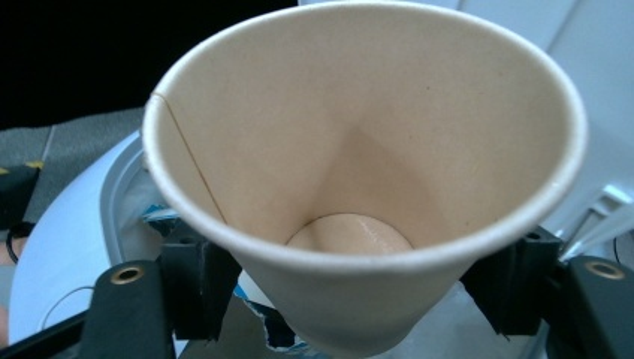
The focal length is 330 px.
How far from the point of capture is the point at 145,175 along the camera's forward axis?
0.543 feet

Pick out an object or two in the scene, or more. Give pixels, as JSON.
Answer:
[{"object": "empty cup", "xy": [359, 171]}]

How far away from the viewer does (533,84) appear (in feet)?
0.21

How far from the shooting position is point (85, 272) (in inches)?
4.37

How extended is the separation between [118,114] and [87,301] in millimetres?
1759

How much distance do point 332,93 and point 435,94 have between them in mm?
30

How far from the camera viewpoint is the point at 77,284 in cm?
10.9

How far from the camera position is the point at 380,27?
0.08 m

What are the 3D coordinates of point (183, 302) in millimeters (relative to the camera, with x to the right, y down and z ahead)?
(-29, 27, 70)

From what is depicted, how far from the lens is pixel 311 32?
8.5 cm

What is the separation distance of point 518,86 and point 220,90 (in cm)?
6.6

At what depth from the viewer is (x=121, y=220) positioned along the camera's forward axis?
146 millimetres

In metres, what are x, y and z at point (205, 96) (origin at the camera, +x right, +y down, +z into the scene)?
(-0.025, -0.019, 0.075)

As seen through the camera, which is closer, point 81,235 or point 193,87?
point 193,87

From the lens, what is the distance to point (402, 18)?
8.1cm

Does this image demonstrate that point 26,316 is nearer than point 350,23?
No

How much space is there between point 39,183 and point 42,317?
1.60 metres
